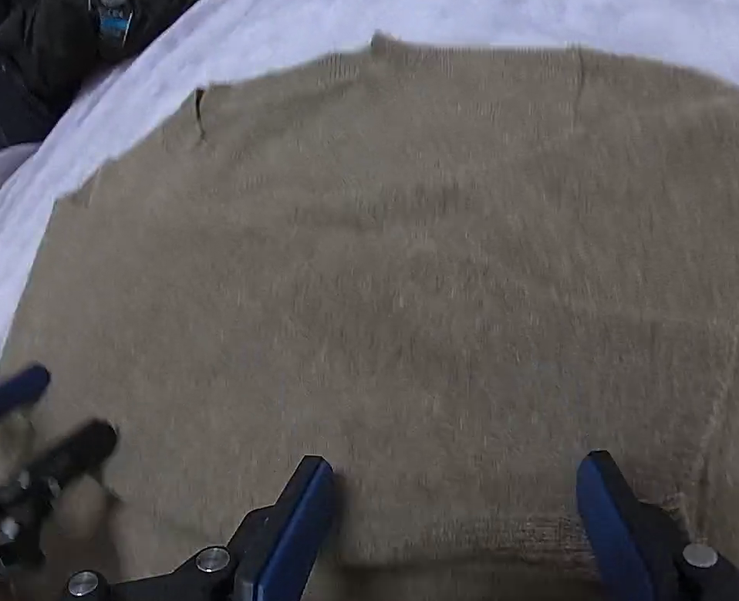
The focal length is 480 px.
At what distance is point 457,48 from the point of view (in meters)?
0.205

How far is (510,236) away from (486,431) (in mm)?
64

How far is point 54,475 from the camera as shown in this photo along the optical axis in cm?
14.8

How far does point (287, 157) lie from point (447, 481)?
16.6 centimetres

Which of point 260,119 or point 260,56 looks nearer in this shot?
point 260,119

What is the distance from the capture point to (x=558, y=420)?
0.114 meters

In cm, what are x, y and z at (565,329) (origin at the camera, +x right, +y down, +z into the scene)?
(5.4, 0.8, 12.4)

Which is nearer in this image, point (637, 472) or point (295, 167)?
point (637, 472)

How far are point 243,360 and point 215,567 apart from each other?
9.8cm

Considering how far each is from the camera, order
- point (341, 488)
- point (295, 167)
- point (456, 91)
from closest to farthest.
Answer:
point (341, 488) → point (456, 91) → point (295, 167)

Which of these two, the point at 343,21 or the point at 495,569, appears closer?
the point at 495,569

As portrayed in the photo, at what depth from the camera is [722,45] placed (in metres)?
0.142

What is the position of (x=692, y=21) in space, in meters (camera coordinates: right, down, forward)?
(0.141, -0.138, 0.155)

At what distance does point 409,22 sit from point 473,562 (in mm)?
259

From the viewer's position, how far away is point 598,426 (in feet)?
0.355

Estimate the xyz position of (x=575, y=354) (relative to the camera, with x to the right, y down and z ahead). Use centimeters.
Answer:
(5.5, 1.4, 11.9)

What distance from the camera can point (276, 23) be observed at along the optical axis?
0.301 metres

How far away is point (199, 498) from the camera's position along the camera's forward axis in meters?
0.148

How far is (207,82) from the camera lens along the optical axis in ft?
1.001

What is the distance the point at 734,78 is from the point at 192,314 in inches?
9.60

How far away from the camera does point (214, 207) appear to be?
22.7 centimetres

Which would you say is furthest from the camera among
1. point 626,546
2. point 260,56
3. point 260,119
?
point 260,56

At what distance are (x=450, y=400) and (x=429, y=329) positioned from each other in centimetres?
2.3
